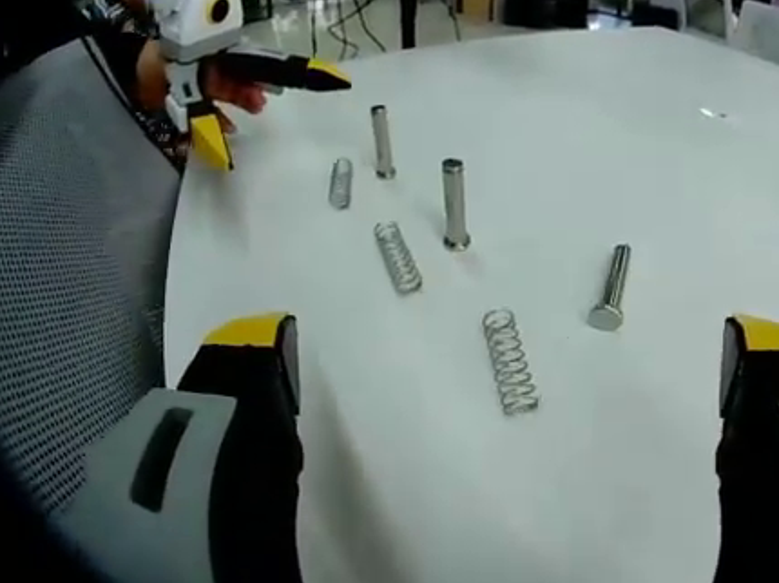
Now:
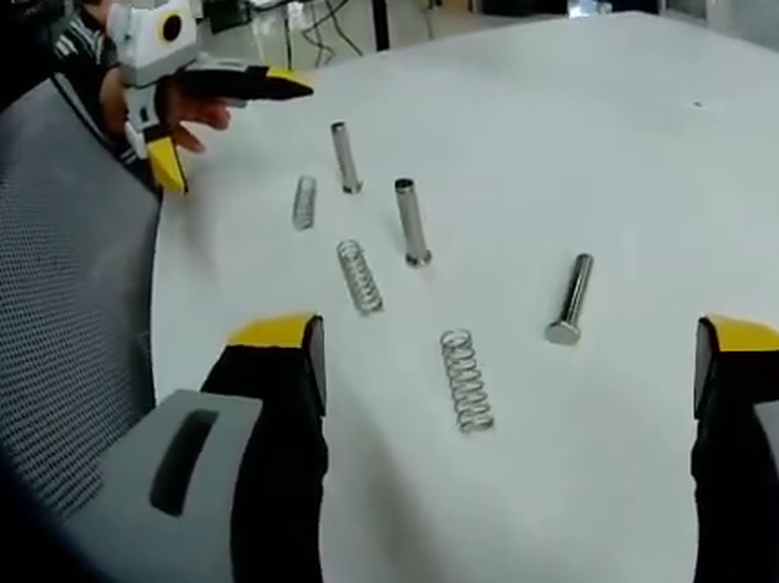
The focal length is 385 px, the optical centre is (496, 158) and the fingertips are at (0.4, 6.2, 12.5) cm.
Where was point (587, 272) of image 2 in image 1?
[626, 262]
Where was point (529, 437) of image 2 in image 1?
[569, 421]
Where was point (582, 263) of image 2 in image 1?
[620, 253]
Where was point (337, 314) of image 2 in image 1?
[373, 294]
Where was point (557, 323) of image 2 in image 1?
[600, 306]
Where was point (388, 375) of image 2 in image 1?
[428, 355]
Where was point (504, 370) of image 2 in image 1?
[546, 353]
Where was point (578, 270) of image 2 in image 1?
[617, 259]
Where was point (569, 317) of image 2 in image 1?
[612, 301]
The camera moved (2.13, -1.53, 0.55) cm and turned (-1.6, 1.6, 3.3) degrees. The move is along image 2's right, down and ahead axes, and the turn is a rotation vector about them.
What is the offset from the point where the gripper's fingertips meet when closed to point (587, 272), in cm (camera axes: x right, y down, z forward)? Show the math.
Match in image 1: (626, 262)
Lens distortion: too large to triangulate
Depth by eye ≈ 22.1 cm
Right of the camera ≈ 5.5 cm
Down from the camera ≈ 7.0 cm
From the fingertips = (right, down, depth) − fingertips = (5.5, 7.0, 22.1) − (0.4, 6.2, 12.5) = (5.1, 0.8, 9.6) cm
Between the fingers? no
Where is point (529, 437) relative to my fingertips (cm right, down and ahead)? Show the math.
Match in image 1: (569, 421)
Lens distortion: too large to triangulate
Depth by eye ≈ 13.6 cm
Right of the camera ≈ 1.4 cm
Down from the camera ≈ 12.3 cm
From the fingertips = (right, down, depth) − fingertips = (1.4, 12.3, 13.6) − (0.4, 6.2, 12.5) = (1.0, 6.1, 1.1) cm
Between the fingers? no
